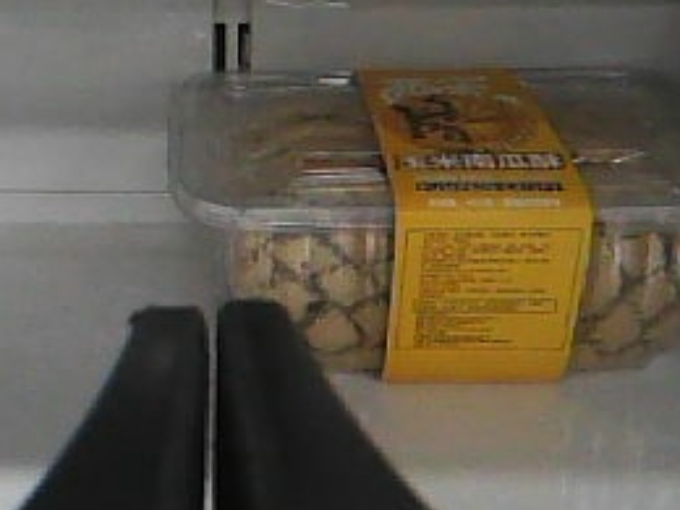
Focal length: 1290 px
Q1. Which one is less deep in the scene, the spot at column 239, row 506 or the spot at column 147, row 213?
A1. the spot at column 239, row 506

Q2. Please tell me the depth of the spot at column 108, row 364 as seen from the camera.
A2. roughly 0.546 meters

Q3. Need depth of the spot at column 77, row 85 from the camera.
A3. roughly 0.619 meters

Q4. depth check: the spot at column 333, row 330 beyond the spot at column 79, row 166?
A4. no

